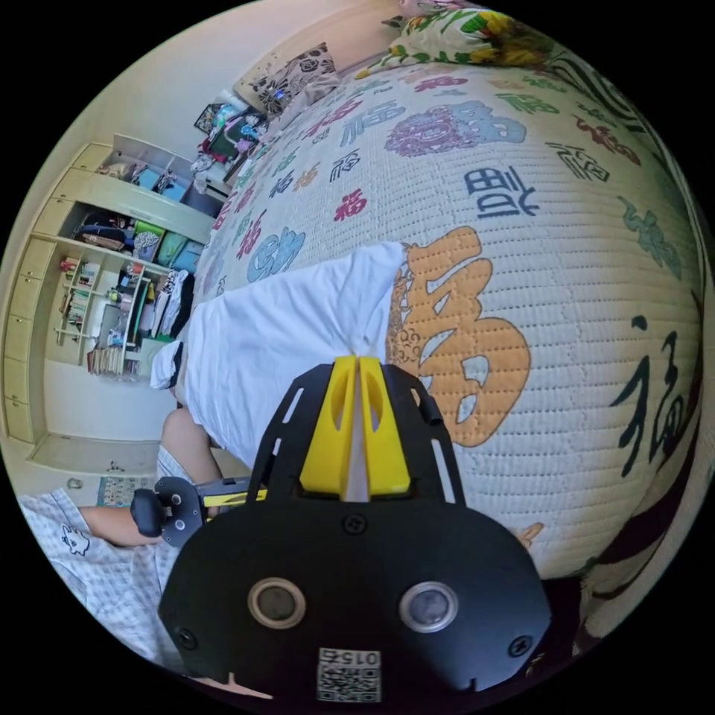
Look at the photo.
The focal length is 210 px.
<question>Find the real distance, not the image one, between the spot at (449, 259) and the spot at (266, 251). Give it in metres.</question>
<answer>~0.285 metres.</answer>
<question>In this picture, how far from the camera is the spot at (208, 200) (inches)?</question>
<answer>~62.6 inches.</answer>
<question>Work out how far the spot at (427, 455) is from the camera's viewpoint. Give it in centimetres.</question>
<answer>~6.6 centimetres.</answer>
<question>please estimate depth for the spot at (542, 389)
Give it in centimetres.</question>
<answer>~9.2 centimetres.</answer>
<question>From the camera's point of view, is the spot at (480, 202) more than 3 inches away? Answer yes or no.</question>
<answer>Yes.</answer>
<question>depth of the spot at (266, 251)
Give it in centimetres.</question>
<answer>~29.3 centimetres.</answer>
